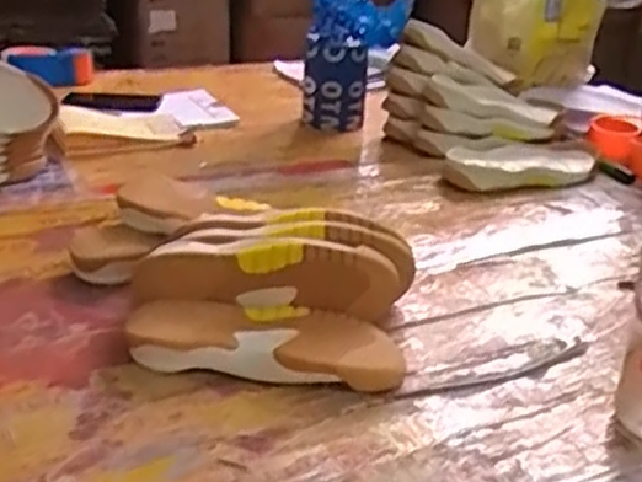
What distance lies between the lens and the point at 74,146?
1267 mm

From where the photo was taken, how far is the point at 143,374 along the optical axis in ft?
2.535

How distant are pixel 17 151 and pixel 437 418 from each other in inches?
27.88

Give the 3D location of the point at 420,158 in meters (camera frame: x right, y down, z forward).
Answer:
(0.156, -0.131, 1.362)

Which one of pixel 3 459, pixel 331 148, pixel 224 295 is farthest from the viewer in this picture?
pixel 331 148

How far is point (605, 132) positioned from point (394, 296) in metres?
0.686

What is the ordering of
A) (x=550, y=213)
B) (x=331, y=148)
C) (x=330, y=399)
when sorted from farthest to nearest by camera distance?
1. (x=331, y=148)
2. (x=550, y=213)
3. (x=330, y=399)

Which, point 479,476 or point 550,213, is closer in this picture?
point 479,476

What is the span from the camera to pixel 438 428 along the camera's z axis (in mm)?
734

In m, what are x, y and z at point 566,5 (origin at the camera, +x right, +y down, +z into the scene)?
(0.453, -0.435, 1.591)

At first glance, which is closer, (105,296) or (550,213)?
(105,296)

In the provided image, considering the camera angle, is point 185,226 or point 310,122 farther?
point 310,122

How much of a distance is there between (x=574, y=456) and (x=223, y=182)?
0.665 meters

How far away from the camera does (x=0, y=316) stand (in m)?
0.850

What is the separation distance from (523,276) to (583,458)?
0.326 m

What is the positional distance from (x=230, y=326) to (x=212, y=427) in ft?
0.365

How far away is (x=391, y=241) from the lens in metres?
0.887

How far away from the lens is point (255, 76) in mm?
1762

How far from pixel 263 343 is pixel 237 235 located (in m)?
0.144

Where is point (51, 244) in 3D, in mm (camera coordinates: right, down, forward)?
(-314, 3, 1012)

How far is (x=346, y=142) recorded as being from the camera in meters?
1.409

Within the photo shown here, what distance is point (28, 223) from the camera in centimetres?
105.0

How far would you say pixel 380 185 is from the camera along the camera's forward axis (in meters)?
1.239
